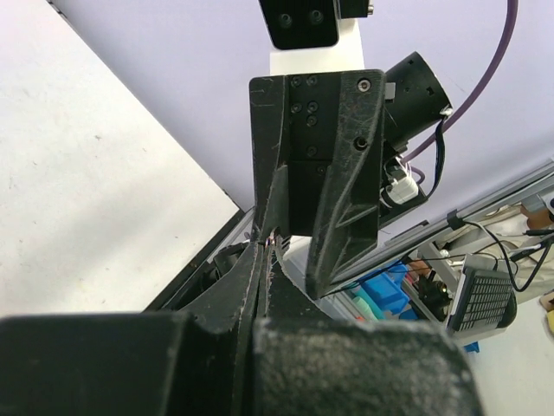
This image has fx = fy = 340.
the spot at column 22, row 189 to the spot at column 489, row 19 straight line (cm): 82.8
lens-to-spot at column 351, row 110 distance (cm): 17.6
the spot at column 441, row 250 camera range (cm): 82.0
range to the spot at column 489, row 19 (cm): 57.4
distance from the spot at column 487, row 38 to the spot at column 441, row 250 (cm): 46.1
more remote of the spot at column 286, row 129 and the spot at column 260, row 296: spot at column 286, row 129
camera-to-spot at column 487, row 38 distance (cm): 58.7
